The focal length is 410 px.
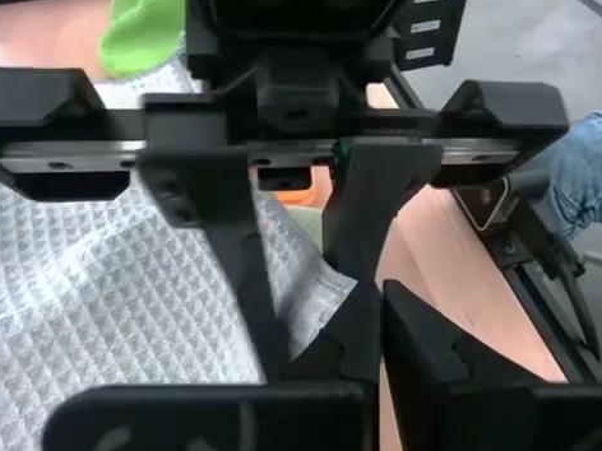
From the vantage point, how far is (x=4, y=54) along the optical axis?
42.5 centimetres

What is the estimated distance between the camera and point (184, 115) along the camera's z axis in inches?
4.73

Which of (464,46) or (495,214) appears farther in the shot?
(464,46)

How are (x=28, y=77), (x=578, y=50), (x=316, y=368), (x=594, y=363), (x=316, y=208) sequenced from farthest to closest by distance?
1. (x=578, y=50)
2. (x=316, y=208)
3. (x=594, y=363)
4. (x=28, y=77)
5. (x=316, y=368)

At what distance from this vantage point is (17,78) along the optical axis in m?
0.112

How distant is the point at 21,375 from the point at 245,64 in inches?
6.58

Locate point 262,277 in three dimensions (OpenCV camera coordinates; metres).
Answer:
(-0.011, 0.015, 0.125)

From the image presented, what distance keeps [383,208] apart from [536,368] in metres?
0.142

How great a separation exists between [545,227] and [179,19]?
332 millimetres

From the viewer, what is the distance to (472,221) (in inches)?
9.98

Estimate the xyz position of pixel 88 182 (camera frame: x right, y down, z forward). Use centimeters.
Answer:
(-7.0, -1.4, 14.5)

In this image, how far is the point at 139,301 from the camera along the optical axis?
211 mm

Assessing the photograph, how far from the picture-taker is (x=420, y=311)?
0.082m

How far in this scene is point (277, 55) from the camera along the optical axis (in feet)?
0.397

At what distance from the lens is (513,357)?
0.663 ft

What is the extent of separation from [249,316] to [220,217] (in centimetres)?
3.1

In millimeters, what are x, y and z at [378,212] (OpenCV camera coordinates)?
(24, -4, 126)

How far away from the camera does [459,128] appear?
128mm

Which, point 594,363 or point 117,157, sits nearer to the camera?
point 117,157

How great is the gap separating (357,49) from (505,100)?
0.161 ft

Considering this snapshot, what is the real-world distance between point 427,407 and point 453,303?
0.172 metres

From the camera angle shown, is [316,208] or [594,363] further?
[316,208]

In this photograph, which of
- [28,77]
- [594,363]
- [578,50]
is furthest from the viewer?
[578,50]
